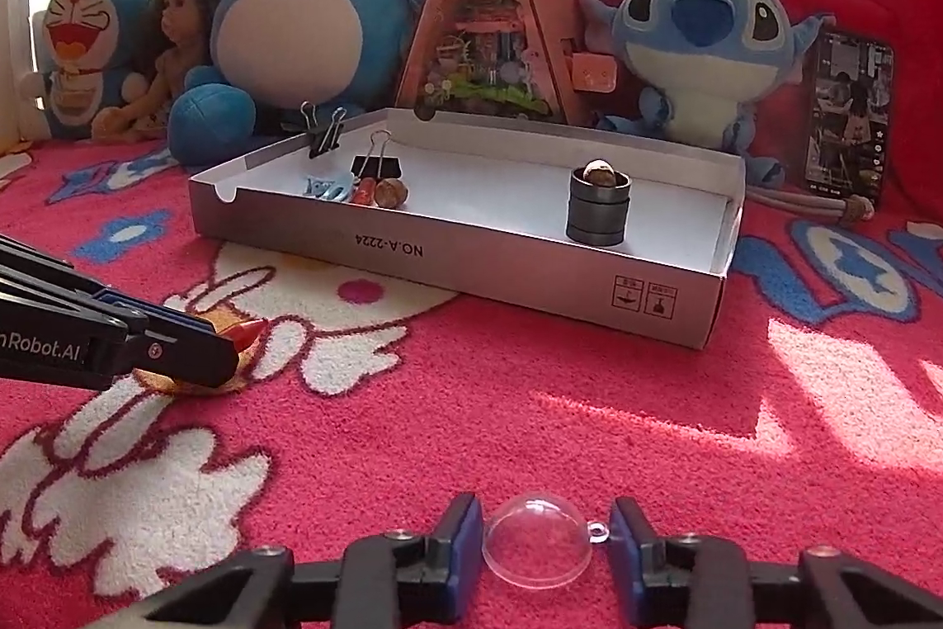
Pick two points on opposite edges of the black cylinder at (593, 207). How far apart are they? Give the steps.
Actual span ≈ 3.2 cm
Edge pixels: (568, 204), (627, 211)
Span in the image = √((627 - 568)² + (211 - 204)²) = 59 px
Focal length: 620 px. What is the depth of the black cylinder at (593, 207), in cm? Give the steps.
Depth = focal length × actual span / span in the image = 620 × 3.2 / 59 = 33.6 cm
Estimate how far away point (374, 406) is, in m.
0.211
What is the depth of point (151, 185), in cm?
40.3
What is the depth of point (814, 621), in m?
0.074
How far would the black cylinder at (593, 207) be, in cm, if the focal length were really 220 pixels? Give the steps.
Depth = focal length × actual span / span in the image = 220 × 3.2 / 59 = 11.9 cm
